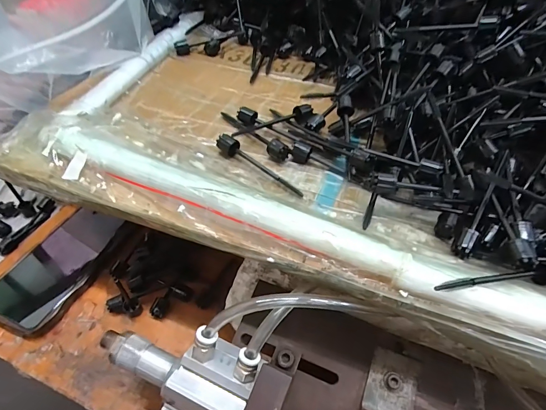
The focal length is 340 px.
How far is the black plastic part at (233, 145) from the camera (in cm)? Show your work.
Endpoints: (224, 156), (290, 114)
Actual size ≈ 7.0 cm
Size in pixels = √((290 − 224)² + (156 − 114)²) = 78 px
Depth = focal length × actual size / size in pixels = 340 × 7.0 / 78 = 30.5 cm
